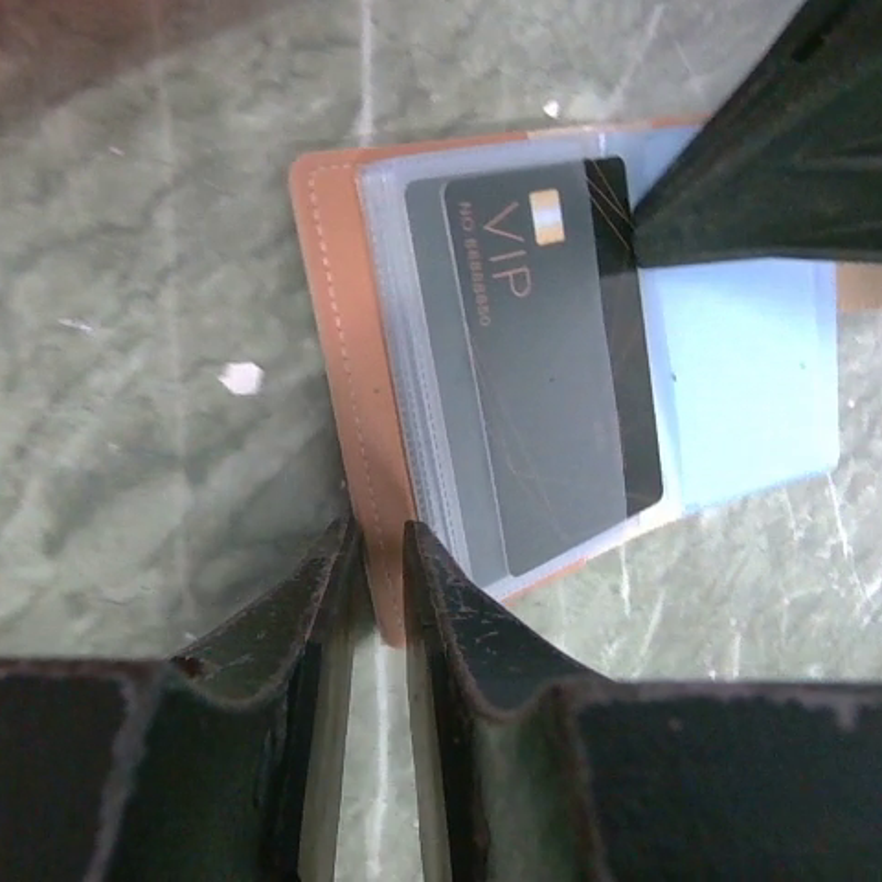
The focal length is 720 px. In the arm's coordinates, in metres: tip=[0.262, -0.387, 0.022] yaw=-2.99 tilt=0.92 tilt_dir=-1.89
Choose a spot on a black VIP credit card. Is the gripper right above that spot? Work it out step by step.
Black VIP credit card: at (537, 237)
Going straight down, the gripper lands at: (381, 532)
Gap right in the picture ≈ 0.035 m
Gap up in the picture ≈ 0.063 m
Picture right, in the arm's axes = (cos(yaw), sin(yaw)) = (cos(-2.99), sin(-2.99)) = (-0.989, -0.151)
Picture up, in the arm's axes = (-sin(yaw), cos(yaw)) = (0.151, -0.989)
Move = gap right × picture right + gap up × picture up = 0.035 × (-0.989, -0.151) + 0.063 × (0.151, -0.989) = (-0.025, -0.068) m
Target = tip + move = (0.262, -0.387) + (-0.025, -0.068) = (0.237, -0.455) m
Distance to move = √((-0.025)² + (-0.068)²) = 0.072 m
Lined up (within 0.02 m)? 0.072 ≥ 0.02, so no
